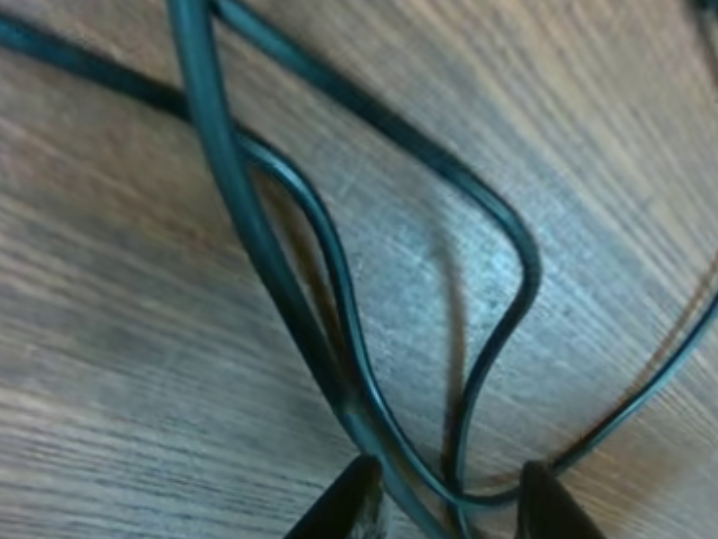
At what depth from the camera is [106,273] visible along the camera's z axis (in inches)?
3.84

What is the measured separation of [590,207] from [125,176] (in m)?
0.092

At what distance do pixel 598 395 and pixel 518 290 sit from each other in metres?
0.052

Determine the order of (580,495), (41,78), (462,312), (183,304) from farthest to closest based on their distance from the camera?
(580,495) > (462,312) > (183,304) > (41,78)

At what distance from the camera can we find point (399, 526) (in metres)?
0.151

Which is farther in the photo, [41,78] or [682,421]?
[682,421]

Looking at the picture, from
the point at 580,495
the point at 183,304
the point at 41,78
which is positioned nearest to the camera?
the point at 41,78

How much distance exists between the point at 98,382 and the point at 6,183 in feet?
0.108

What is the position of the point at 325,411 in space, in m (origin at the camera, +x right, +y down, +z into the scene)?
(-0.006, 0.028, 0.126)

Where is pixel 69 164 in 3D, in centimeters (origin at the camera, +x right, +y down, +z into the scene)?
(-3.7, -1.4, 8.9)

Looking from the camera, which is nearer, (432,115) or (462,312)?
(432,115)

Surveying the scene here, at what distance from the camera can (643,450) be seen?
0.187 meters

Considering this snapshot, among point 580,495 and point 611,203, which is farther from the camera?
point 580,495

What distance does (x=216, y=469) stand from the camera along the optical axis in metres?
0.121

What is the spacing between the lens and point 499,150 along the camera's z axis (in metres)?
0.116

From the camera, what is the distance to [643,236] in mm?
144

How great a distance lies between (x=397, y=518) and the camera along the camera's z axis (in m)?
0.150

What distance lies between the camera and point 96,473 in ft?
0.364

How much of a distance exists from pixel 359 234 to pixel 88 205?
4.1cm

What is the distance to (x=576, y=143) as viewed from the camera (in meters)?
0.123

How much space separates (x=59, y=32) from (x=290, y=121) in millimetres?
31

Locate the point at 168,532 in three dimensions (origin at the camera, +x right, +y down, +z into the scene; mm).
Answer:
(-34, 48, 123)

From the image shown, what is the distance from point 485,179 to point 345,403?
5.1cm
